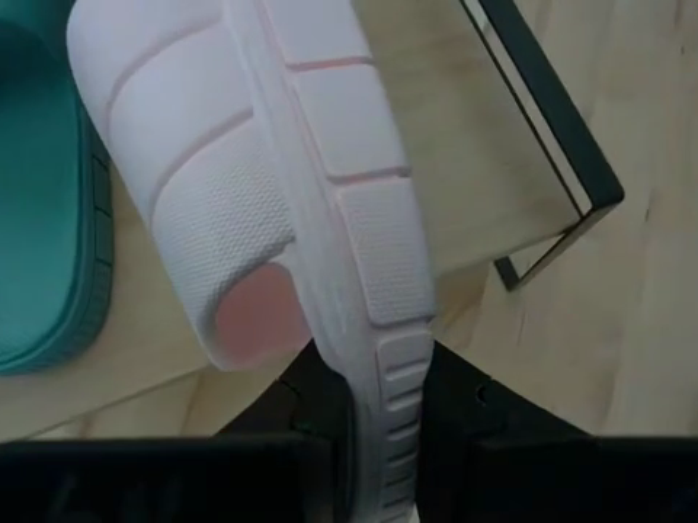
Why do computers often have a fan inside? A fan moves air over hot parts such as the processor to keep them from overheating.
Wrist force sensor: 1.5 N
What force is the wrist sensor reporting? 1.5 N
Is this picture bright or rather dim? It's rather dim, with muted light and dark areas along the bottom.
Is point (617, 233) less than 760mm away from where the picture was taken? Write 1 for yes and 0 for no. 1
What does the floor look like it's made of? Wood, or a wood-look material
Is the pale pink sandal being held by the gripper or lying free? It appears to be held between the gripper's dark jaws.
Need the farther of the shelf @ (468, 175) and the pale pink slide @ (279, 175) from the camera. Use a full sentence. Of the shelf @ (468, 175) and the pale pink slide @ (279, 175), the one sitting further away is the shelf.
